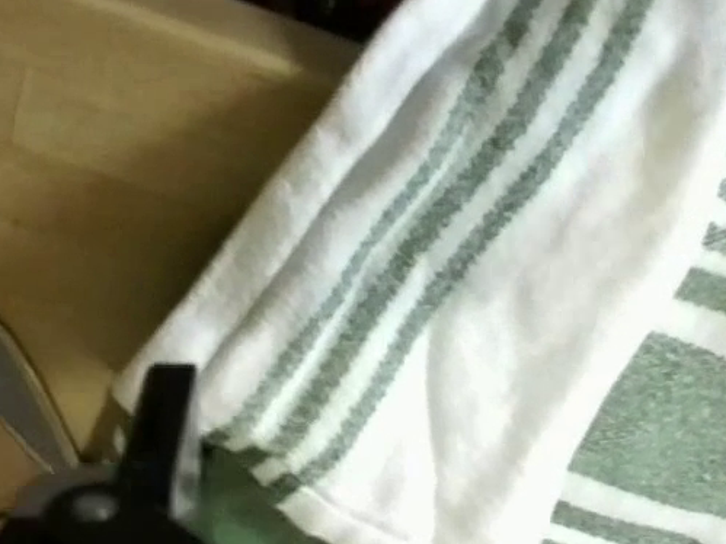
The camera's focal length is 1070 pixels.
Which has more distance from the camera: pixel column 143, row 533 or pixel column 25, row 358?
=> Pixel column 25, row 358
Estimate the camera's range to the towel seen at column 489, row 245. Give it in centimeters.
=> 26.1cm
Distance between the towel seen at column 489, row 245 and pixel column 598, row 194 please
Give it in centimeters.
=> 2.8cm
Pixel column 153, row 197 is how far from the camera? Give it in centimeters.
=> 26.7cm
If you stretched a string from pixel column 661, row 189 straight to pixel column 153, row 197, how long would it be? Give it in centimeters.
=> 12.4cm
